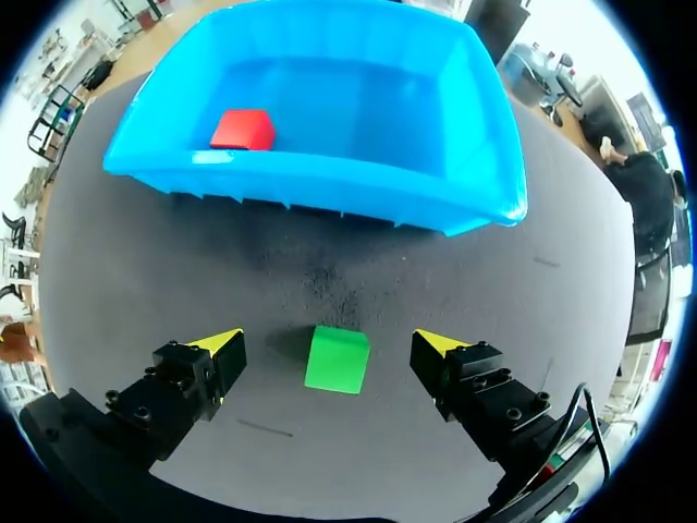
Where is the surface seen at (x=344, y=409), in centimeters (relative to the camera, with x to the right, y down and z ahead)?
(0.6, 10.6, 13.2)

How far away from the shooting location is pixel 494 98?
82 mm

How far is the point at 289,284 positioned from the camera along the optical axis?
0.465 feet

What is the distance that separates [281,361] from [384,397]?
74 mm

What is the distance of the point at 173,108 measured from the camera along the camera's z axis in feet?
0.384

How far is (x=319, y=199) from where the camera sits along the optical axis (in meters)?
0.121

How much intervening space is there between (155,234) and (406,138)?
209 mm

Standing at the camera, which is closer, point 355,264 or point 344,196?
point 344,196

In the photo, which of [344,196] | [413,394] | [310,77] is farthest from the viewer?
[310,77]

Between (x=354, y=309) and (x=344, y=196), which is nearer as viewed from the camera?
(x=344, y=196)

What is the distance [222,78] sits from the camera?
153 mm

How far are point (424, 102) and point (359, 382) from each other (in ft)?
0.681

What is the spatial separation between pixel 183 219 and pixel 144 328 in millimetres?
100

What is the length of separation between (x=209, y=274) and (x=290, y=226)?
0.218ft

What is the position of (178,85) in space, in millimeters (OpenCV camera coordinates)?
(-121, -129, 109)

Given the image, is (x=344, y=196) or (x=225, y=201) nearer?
(x=344, y=196)

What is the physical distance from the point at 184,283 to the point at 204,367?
10.4 cm

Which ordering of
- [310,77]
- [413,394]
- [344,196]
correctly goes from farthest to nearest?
[310,77], [413,394], [344,196]

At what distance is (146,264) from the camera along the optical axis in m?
0.143

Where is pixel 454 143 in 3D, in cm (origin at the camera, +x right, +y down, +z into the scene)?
(8.2, -7.7, 13.2)

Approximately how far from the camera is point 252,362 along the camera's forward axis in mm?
136

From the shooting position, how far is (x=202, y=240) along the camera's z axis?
0.477 feet

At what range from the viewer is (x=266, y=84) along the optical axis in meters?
0.153
